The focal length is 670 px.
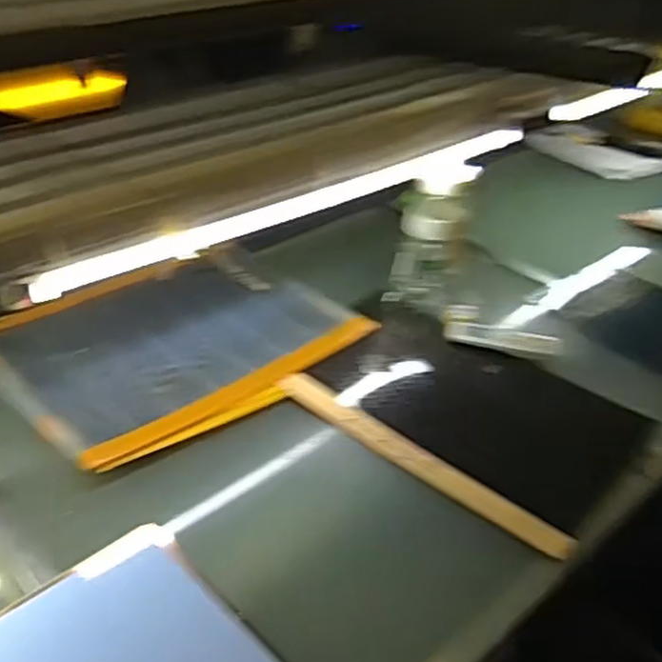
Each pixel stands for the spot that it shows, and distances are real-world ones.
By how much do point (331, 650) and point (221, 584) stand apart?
141 millimetres

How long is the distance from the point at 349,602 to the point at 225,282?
0.655 metres

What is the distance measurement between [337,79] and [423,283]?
0.446 m

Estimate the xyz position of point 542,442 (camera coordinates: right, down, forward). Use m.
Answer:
(0.317, 0.179, 1.116)

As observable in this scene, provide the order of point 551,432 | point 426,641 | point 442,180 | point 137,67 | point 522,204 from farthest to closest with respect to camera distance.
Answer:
point 522,204, point 137,67, point 442,180, point 551,432, point 426,641

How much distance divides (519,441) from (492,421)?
5.2 centimetres

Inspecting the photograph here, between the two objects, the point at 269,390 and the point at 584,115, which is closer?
the point at 269,390

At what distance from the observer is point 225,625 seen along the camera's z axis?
679 mm

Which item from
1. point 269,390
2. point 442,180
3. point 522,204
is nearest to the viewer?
point 269,390

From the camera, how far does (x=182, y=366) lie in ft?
3.484

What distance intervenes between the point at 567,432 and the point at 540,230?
1.250m

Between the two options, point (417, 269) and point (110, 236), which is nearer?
point (110, 236)

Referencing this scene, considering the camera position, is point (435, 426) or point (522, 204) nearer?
point (435, 426)

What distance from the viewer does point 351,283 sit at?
4.628ft

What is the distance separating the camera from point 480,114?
1.304 metres

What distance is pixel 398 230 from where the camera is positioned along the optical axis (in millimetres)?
1361

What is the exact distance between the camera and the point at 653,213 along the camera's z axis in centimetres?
172.5

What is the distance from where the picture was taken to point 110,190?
30.41 inches

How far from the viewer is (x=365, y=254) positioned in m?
1.393

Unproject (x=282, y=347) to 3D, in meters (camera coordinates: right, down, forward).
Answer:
(-0.086, 0.029, 1.135)

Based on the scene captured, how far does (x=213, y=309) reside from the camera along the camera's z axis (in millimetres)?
1170

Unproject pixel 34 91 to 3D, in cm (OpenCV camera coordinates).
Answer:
(-92.9, -74.6, 207.9)

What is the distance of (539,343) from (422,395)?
20.1cm
